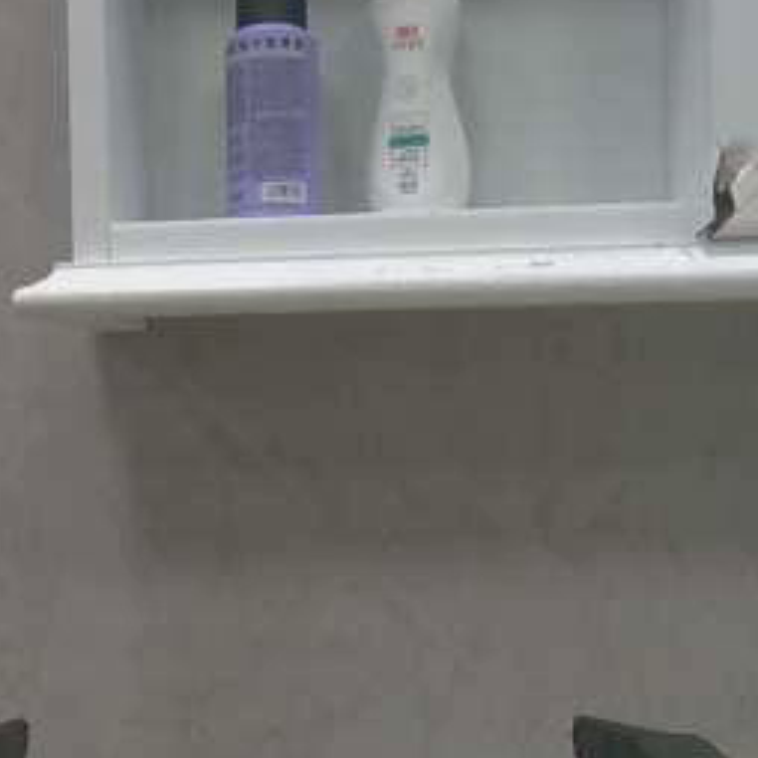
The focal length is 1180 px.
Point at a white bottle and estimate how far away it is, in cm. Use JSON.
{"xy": [422, 156], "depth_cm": 54.4}
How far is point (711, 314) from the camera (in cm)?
59.6
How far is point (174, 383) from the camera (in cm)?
62.7
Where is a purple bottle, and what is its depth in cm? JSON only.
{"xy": [276, 156], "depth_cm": 55.3}
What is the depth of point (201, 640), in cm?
63.0
